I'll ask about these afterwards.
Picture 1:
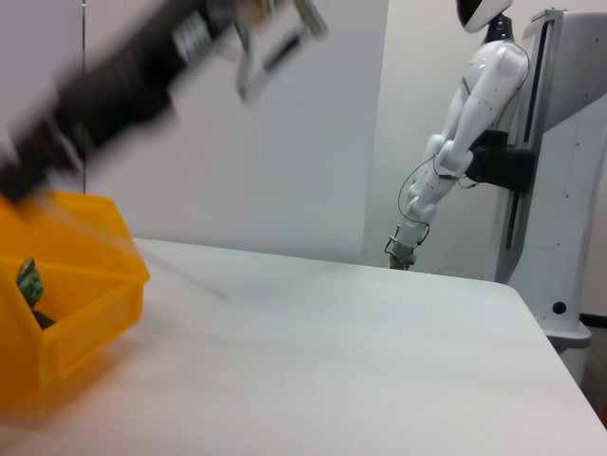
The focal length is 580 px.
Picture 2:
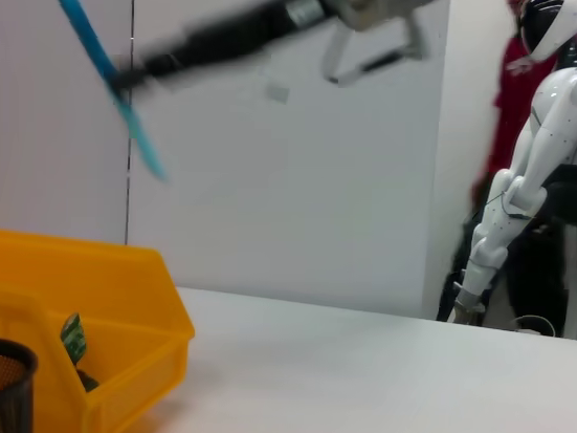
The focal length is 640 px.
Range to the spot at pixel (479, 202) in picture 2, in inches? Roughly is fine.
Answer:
102 inches.
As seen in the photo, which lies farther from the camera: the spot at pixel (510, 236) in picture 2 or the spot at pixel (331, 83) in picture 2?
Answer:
The spot at pixel (510, 236) in picture 2.
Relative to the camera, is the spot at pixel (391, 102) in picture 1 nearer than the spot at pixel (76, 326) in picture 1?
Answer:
No.
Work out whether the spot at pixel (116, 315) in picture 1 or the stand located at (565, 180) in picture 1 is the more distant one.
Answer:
The stand located at (565, 180) in picture 1.
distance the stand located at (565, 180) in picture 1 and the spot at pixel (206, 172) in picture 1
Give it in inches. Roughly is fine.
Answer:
56 inches.
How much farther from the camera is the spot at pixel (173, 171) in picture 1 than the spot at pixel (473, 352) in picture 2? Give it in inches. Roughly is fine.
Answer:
6 inches.
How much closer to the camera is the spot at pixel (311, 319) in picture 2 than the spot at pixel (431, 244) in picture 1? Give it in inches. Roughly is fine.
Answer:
74 inches.
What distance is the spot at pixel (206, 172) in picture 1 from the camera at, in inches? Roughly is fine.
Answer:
32 inches.
